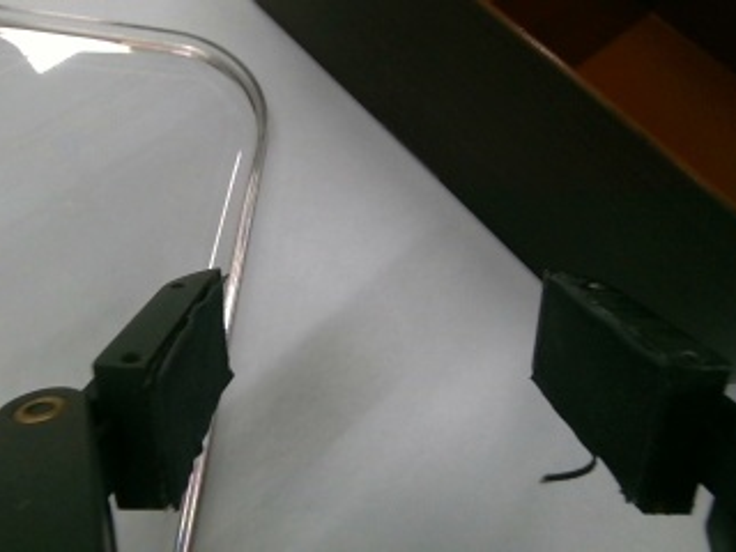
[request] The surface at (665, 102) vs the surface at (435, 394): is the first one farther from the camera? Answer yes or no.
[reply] Yes.
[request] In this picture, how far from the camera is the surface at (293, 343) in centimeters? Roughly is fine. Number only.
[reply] 14
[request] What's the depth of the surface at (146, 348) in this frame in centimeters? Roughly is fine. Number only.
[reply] 7
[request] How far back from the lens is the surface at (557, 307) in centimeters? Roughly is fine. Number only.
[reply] 9
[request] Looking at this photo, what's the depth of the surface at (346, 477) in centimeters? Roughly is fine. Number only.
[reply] 13
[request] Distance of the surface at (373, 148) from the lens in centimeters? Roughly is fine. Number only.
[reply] 17
